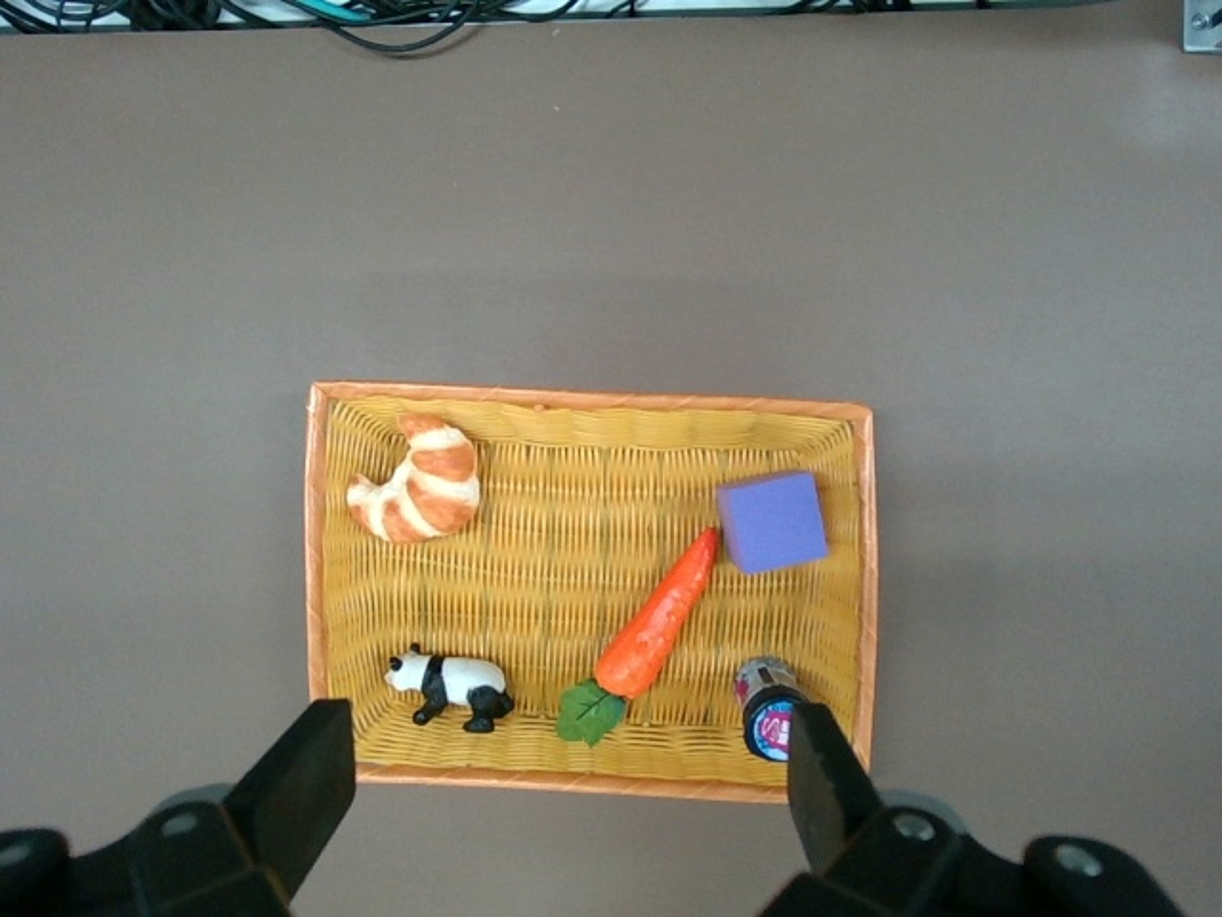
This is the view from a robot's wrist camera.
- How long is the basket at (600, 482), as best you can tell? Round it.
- 16in
